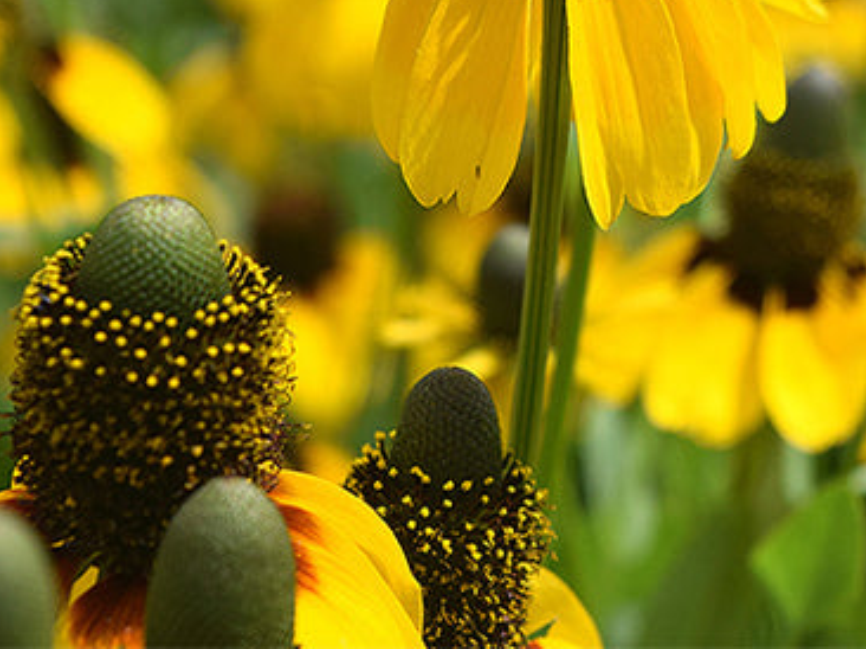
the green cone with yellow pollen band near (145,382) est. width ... 1.9cm
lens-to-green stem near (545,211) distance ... 21.0cm
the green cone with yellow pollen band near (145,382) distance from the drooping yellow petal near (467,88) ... 3.4cm
